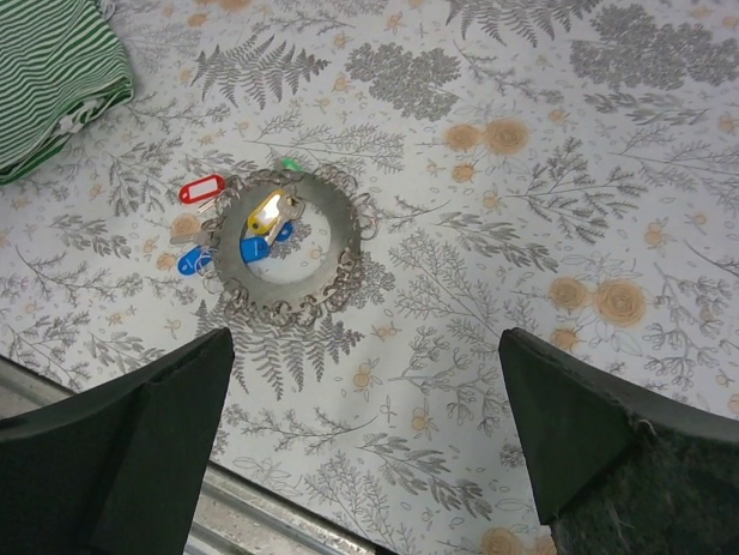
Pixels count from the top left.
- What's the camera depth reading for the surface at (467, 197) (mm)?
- roughly 428 mm
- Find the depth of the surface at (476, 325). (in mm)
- roughly 390 mm
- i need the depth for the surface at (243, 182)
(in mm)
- roughly 466 mm
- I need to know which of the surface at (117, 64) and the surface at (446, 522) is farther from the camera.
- the surface at (117, 64)
